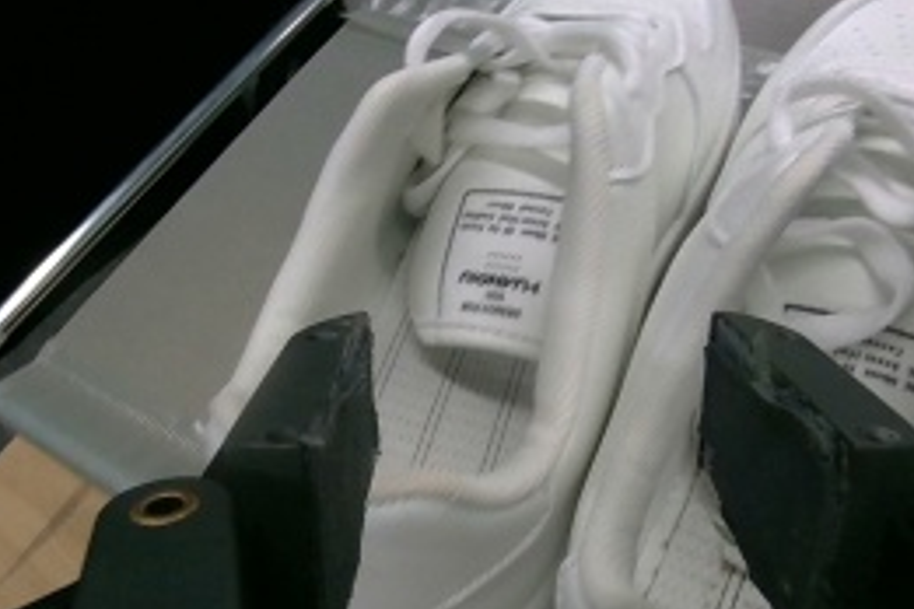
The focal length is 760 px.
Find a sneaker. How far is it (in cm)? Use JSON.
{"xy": [523, 166], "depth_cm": 20.8}
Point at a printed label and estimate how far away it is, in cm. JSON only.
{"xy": [509, 222], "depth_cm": 20.4}
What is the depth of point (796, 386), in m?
0.08
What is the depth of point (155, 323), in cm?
28.5
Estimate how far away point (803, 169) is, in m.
0.16
